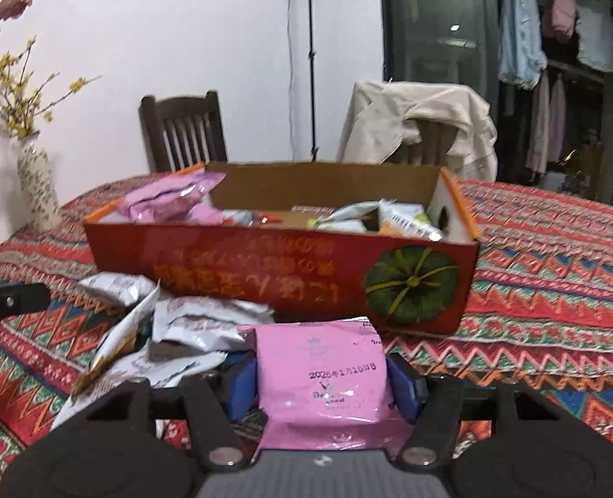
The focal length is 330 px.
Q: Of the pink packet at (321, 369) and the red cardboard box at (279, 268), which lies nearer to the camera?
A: The pink packet
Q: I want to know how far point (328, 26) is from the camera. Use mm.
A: ~1566 mm
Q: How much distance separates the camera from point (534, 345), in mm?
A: ~186 mm
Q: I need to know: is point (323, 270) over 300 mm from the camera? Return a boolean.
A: False
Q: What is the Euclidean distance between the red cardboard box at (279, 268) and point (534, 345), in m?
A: ~0.189 m
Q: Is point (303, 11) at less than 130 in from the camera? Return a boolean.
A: True
